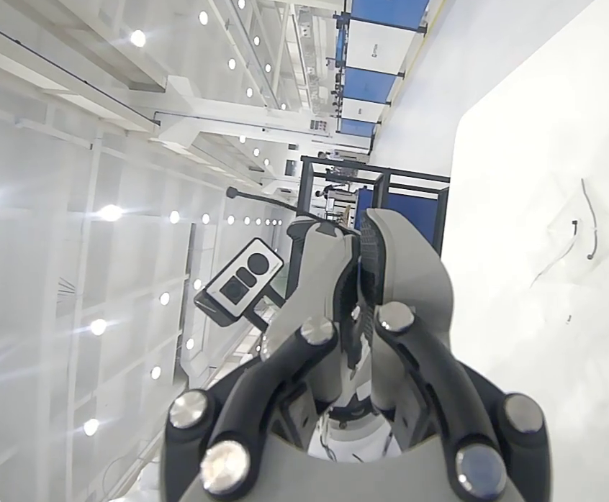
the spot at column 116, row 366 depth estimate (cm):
486
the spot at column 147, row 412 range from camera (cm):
544
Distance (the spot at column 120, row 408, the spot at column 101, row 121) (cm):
375
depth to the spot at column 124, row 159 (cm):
457
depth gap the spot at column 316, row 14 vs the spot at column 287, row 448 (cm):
516
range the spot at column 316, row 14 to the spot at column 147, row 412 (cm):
664
